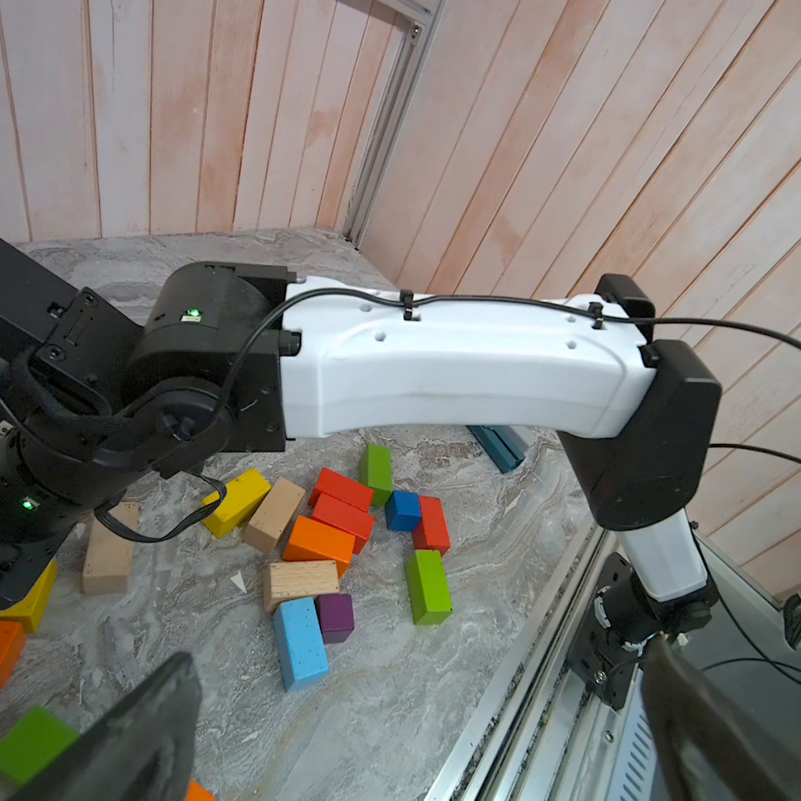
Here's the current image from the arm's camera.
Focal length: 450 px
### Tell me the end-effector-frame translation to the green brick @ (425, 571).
The hand-frame displacement from the fingertips to the green brick @ (425, 571) is 5 mm to the right, 240 mm down and 260 mm forward.

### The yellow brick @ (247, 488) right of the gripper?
No.

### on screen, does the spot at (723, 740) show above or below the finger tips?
In the 2D image, the spot at (723, 740) is below the finger tips.

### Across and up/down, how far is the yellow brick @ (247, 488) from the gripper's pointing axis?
Go 160 mm to the left and 160 mm down.

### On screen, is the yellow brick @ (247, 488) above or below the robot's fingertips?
In the frame, the yellow brick @ (247, 488) is above the robot's fingertips.

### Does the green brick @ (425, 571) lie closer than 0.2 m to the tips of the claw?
No.

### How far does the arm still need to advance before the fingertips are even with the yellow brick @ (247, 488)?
278 mm along the approach axis.

